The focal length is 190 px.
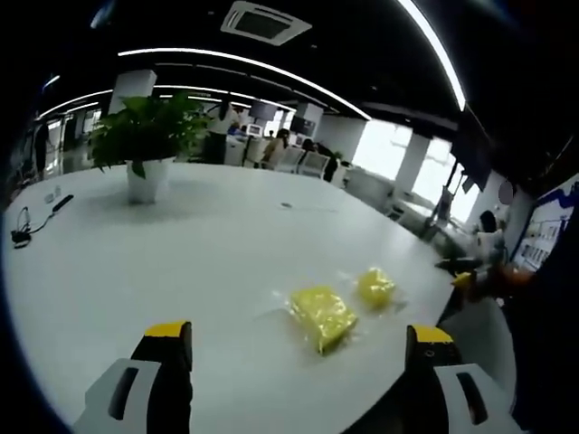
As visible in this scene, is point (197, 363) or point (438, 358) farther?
point (197, 363)

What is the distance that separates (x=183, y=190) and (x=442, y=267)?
3.517ft

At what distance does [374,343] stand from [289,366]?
0.151 metres

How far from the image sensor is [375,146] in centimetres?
492.4

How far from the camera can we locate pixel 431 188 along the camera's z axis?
3.881 metres

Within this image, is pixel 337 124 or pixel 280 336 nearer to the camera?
pixel 280 336

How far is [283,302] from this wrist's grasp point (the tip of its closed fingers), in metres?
0.183

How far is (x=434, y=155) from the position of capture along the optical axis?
3.690m

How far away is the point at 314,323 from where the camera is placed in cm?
22.8

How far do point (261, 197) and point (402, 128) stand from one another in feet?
18.062

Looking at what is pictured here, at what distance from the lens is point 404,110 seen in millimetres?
3270

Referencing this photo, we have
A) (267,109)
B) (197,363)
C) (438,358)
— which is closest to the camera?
(438,358)

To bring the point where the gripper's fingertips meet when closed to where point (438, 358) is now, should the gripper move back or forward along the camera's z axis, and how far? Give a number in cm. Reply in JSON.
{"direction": "back", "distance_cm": 6.4}

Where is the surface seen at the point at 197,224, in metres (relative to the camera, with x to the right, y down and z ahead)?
(-0.241, -0.029, 0.409)

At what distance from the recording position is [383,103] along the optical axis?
3.596 meters

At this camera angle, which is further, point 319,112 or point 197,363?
point 319,112

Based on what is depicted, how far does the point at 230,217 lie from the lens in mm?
487

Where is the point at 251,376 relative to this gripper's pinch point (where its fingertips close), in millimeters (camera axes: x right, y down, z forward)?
(-53, 111, 49)

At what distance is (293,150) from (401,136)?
145.21 inches

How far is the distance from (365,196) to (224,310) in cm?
170.4

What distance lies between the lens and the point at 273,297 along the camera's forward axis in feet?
0.978

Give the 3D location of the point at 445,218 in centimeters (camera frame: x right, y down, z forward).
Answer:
(96.8, -12.2, 99.8)

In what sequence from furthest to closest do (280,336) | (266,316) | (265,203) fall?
1. (265,203)
2. (266,316)
3. (280,336)

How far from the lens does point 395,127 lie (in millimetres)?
4359

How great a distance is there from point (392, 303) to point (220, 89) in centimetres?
709.0

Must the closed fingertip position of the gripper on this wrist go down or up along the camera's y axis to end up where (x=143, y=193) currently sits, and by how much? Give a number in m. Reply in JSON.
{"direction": "up", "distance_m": 0.169}

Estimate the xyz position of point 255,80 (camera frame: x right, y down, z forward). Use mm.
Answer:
(-1312, -4655, 4201)
